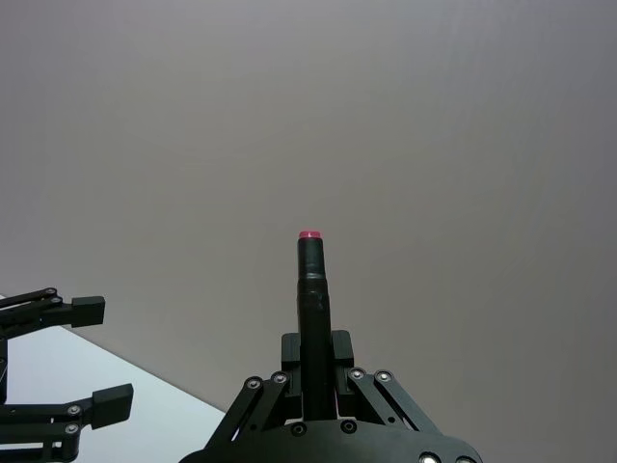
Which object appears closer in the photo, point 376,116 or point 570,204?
point 570,204

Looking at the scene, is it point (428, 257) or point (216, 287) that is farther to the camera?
point (216, 287)

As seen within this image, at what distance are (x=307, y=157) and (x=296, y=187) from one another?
33 mm

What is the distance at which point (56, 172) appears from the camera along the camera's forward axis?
53.5 centimetres

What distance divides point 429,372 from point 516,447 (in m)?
0.093

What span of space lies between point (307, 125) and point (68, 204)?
0.370 meters

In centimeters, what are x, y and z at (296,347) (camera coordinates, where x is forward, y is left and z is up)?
(15.0, 0.4, -4.6)

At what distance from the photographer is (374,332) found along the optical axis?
1.238ft

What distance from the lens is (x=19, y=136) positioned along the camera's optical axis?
56.2 cm

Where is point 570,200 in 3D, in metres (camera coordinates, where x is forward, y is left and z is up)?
(0.307, -0.215, 0.026)

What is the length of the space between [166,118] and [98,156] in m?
0.122

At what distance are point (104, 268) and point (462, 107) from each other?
1.560ft

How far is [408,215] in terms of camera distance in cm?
35.8

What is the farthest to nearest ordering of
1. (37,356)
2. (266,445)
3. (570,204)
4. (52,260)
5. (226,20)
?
(52,260) > (37,356) > (226,20) > (570,204) > (266,445)

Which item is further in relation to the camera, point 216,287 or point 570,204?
point 216,287

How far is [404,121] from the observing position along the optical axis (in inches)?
13.93

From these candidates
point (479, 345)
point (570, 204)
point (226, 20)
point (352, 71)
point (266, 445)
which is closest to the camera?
point (266, 445)

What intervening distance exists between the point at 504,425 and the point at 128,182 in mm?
493

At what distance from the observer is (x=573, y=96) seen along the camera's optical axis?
30.1cm

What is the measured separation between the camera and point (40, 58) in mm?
532

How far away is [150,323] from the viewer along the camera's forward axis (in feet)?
1.595

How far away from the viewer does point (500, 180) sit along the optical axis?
326 millimetres

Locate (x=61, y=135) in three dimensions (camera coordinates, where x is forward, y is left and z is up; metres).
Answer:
(0.527, 0.344, 0.135)
